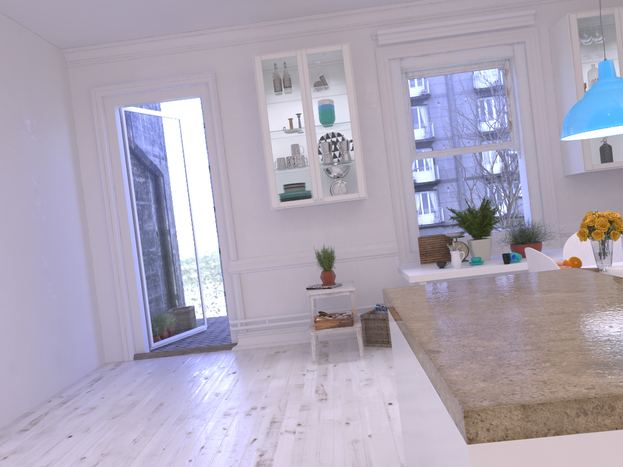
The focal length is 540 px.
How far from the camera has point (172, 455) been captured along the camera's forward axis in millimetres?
2744

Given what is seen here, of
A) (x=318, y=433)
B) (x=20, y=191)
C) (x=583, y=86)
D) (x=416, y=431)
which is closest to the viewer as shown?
(x=416, y=431)

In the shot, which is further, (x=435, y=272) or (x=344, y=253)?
(x=344, y=253)

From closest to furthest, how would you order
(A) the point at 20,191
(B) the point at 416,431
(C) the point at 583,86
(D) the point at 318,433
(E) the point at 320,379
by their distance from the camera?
(B) the point at 416,431
(D) the point at 318,433
(E) the point at 320,379
(A) the point at 20,191
(C) the point at 583,86

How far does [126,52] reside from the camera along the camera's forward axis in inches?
196

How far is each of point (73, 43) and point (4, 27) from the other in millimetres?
793

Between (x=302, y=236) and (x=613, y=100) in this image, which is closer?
(x=613, y=100)

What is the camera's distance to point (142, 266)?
5.29 meters

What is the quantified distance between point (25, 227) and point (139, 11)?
6.30 feet

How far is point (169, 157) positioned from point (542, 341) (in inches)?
209

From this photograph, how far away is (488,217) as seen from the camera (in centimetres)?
427

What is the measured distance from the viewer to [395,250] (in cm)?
492

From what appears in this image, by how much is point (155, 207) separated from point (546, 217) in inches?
149

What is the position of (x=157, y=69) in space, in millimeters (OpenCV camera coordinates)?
(-1424, -1519, 4980)

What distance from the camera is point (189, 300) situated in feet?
19.3

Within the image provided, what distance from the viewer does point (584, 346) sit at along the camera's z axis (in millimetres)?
901

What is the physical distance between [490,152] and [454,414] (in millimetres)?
7951

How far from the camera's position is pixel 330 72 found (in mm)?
4522

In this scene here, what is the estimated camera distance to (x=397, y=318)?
1.42 m

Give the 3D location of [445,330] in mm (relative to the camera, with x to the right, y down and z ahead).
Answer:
(281, 204, 1136)

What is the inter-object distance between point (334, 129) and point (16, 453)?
3.18 m

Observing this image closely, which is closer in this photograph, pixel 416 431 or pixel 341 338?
pixel 416 431

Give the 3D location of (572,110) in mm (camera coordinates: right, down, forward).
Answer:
(1504, -709, 3106)
